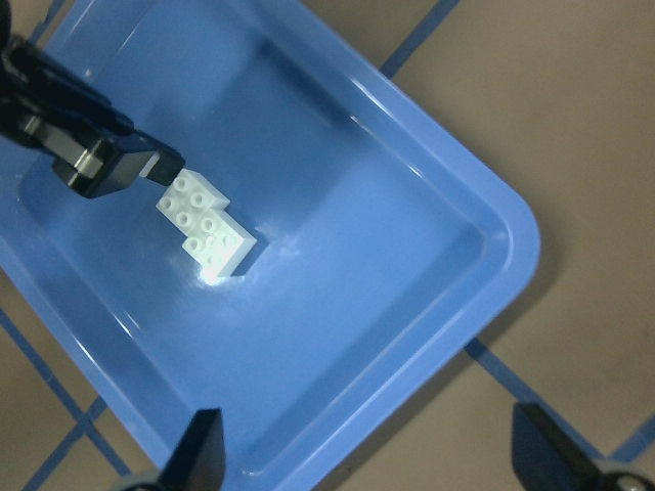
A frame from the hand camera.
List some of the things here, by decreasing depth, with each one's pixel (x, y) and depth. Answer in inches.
- white toy brick: [217, 241]; 11.8 in
- blue plastic tray: [385, 246]; 11.4 in

